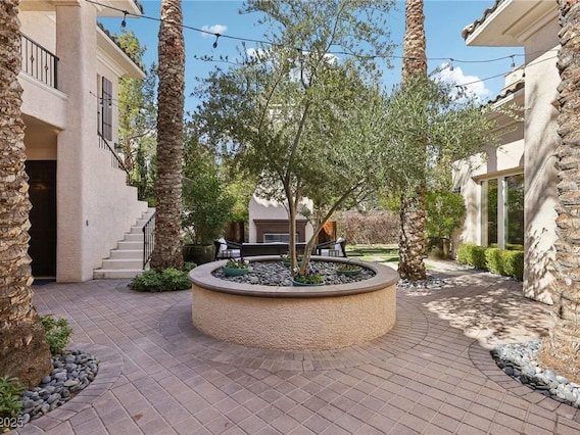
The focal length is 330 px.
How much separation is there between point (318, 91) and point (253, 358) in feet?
12.9

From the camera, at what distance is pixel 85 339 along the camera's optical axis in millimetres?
5050

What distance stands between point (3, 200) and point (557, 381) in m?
6.14

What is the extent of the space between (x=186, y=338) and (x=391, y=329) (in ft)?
10.7

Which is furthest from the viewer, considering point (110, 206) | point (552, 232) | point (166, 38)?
point (110, 206)

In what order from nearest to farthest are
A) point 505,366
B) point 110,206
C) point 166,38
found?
1. point 505,366
2. point 166,38
3. point 110,206

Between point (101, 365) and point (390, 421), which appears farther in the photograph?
point (101, 365)

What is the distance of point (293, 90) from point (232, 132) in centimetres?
125

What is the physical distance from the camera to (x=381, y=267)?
673 centimetres

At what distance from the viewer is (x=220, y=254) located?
12.2 metres

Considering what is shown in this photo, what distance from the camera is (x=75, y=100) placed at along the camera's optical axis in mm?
8898

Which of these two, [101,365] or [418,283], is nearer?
[101,365]

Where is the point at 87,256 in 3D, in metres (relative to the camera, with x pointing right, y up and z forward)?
(-5.50, -1.07, 9.12)

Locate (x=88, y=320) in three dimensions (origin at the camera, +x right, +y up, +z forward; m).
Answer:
(-3.56, -1.81, 5.93)

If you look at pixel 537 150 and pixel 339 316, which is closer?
pixel 339 316

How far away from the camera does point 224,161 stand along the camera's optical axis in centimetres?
646

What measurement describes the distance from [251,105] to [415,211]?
5372mm

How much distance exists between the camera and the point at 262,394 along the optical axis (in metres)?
3.51

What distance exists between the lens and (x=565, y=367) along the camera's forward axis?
12.2 ft

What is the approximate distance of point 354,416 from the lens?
3.14 meters

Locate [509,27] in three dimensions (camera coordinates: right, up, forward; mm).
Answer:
(5483, 4767, 8290)

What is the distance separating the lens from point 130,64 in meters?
13.4

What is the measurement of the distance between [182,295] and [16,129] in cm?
499
